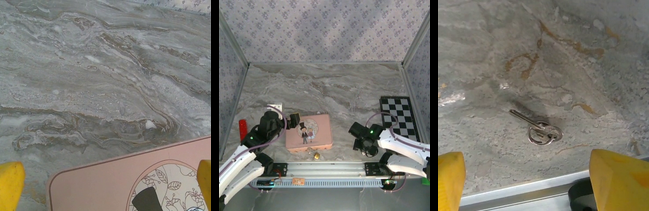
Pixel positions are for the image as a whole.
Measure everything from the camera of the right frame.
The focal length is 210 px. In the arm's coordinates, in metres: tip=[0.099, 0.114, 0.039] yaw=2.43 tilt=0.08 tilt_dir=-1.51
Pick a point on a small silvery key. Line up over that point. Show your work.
Small silvery key: at (535, 127)
Spot straight below the gripper: (529, 125)
Offset right in the image ≈ 0.004 m
Offset up in the image ≈ -0.002 m
Image right, in the arm's axes = (cos(yaw), sin(yaw)) = (cos(2.43), sin(2.43)) = (-0.757, 0.653)
Image up, in the arm's axes = (-sin(yaw), cos(yaw)) = (-0.653, -0.757)
Move = offset right × image right + offset up × image up = 0.004 × (-0.757, 0.653) + (-0.002) × (-0.653, -0.757) = (-0.002, 0.004) m
Goal = tip + move = (0.099, 0.114) + (-0.002, 0.004) = (0.097, 0.118) m
Length of the move = √((-0.002)² + 0.004²) = 0.004 m
Lined up before the move (within 0.02 m)? 0.004 < 0.02, so yes
